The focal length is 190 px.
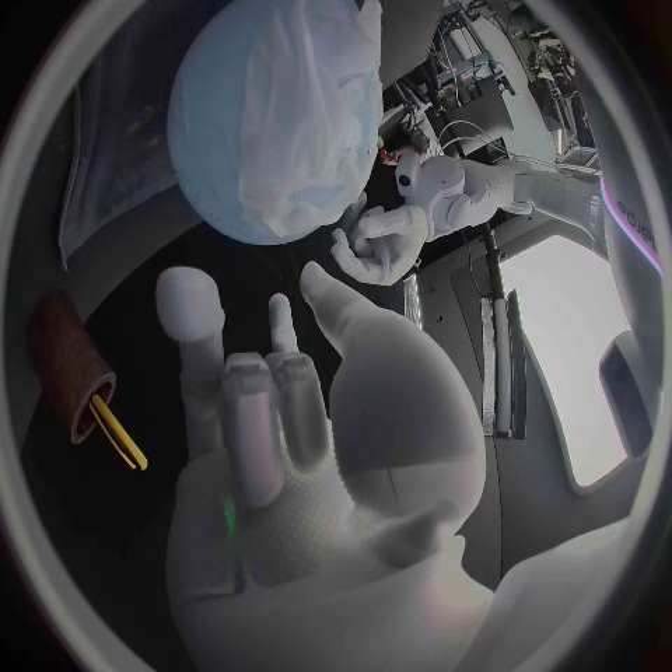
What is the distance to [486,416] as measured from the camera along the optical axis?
16.28 inches

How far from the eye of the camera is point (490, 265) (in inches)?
20.29
